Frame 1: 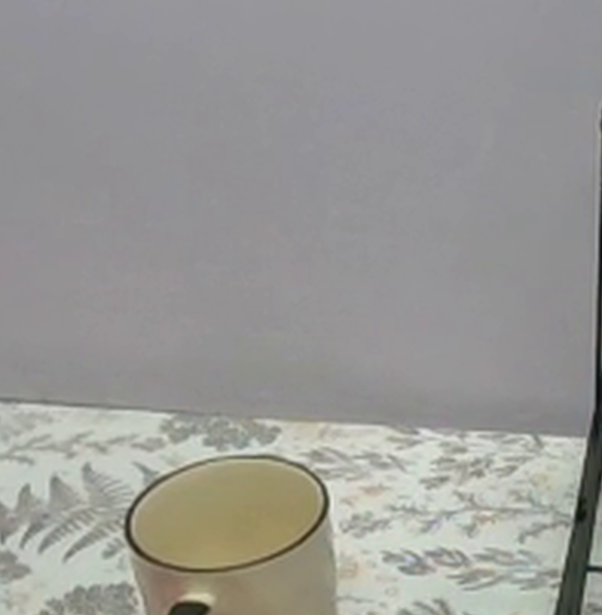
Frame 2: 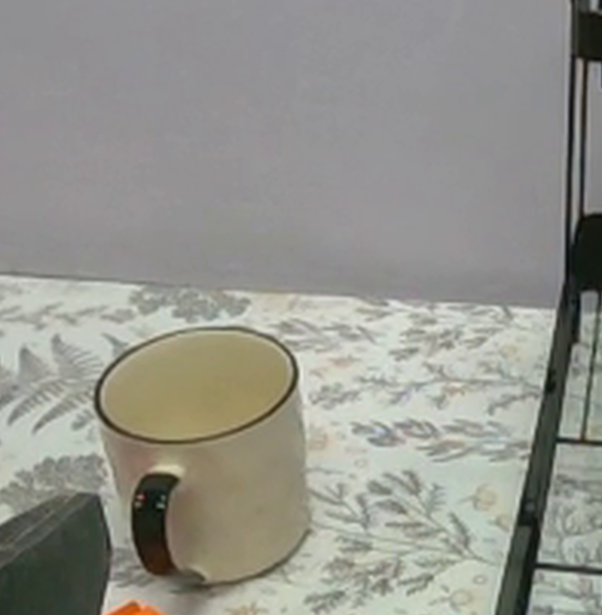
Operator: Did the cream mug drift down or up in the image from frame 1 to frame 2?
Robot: up
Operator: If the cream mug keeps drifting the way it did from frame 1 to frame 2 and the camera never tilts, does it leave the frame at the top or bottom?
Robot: top
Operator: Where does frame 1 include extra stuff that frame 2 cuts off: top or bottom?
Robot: top
